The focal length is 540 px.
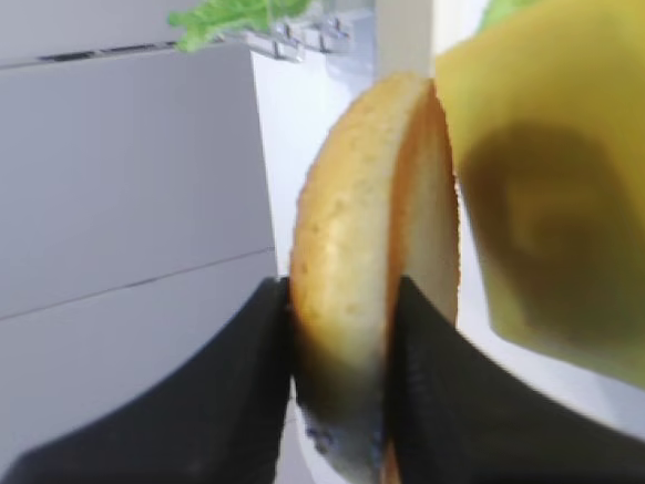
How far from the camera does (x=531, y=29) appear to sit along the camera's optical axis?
0.131m

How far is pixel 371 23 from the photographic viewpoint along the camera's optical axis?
0.782 ft

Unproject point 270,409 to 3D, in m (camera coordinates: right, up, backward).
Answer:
(-0.009, -0.028, -0.095)

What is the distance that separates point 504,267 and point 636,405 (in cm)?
7.5

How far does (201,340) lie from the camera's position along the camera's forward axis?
1077mm

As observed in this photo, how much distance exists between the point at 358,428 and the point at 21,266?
2.936ft

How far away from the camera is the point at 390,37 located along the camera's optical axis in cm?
23.8

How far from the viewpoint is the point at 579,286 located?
140 millimetres

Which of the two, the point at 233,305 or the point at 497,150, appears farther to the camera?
the point at 233,305

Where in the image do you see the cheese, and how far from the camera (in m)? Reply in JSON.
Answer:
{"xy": [550, 194], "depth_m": 0.140}

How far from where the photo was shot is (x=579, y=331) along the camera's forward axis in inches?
5.69

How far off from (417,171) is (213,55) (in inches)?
29.83

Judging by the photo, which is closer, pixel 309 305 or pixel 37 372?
pixel 309 305

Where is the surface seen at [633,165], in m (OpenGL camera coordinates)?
(0.067, 0.017, -0.117)

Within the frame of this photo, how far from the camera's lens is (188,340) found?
3.498 ft

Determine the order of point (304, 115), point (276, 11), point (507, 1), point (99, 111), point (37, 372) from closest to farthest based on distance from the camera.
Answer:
point (507, 1)
point (276, 11)
point (304, 115)
point (99, 111)
point (37, 372)

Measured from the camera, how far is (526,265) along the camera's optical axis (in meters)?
0.156

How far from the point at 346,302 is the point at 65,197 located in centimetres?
83.6
